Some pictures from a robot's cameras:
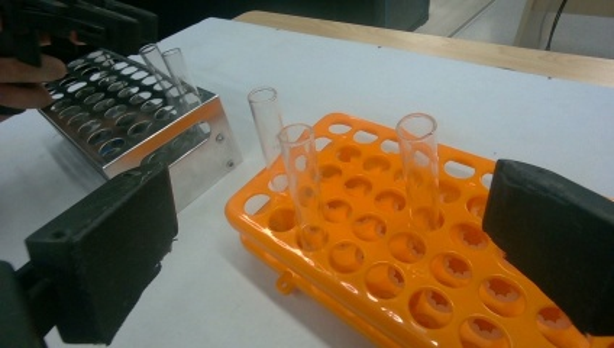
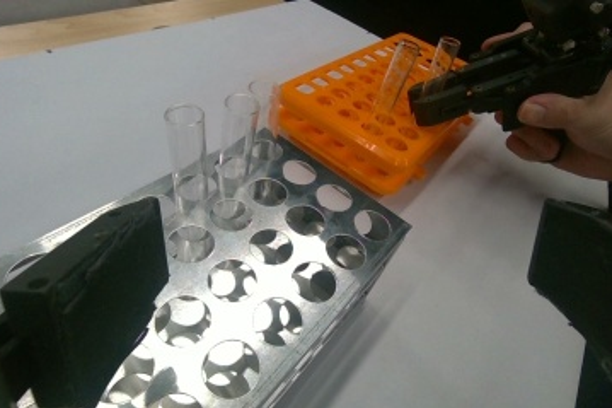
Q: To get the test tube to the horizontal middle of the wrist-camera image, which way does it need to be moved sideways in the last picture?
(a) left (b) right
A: (b) right
